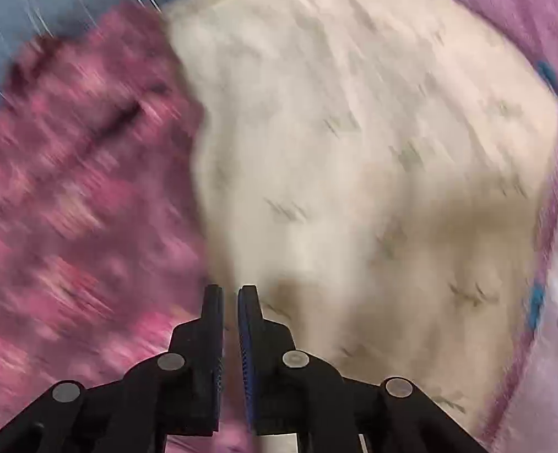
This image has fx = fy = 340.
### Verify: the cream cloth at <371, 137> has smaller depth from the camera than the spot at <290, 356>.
no

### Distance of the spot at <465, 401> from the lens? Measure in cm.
11.3cm

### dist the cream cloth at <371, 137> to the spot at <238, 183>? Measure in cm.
7.6cm

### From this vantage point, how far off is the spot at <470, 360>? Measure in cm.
11.9cm

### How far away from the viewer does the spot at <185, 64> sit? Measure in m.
0.254m

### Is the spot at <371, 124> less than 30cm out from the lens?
yes

